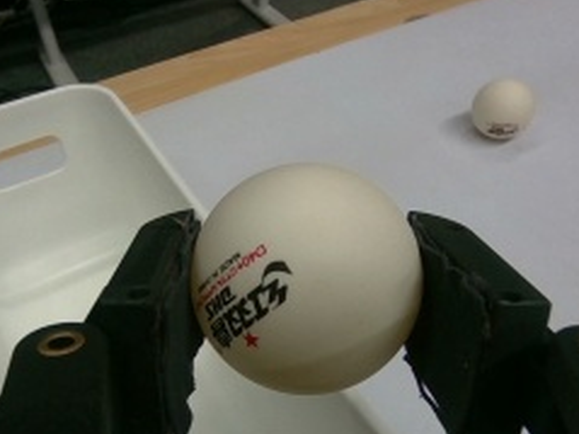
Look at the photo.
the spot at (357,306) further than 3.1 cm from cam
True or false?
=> true
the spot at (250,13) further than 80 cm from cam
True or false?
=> true
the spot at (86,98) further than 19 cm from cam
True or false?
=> true
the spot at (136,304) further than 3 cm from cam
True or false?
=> true
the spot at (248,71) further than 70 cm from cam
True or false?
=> false
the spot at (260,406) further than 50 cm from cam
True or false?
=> false
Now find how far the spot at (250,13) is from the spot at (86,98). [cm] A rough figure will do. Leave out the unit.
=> 184
